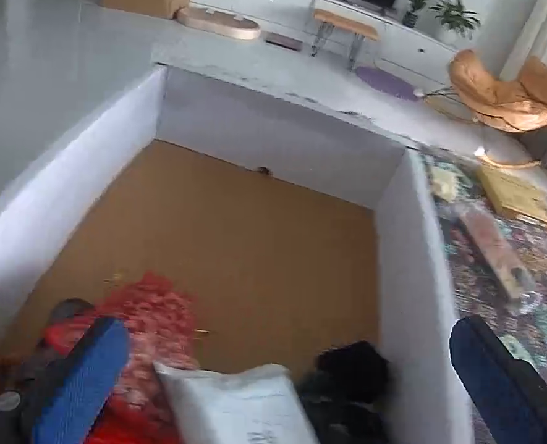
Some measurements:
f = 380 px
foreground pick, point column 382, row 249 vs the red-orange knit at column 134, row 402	the red-orange knit at column 134, row 402
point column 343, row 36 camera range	2.564 metres
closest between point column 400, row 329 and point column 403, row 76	point column 400, row 329
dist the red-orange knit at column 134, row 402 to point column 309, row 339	0.174 metres
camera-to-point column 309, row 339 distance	0.301 metres
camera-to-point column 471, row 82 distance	1.908 metres
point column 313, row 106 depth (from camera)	0.395 metres
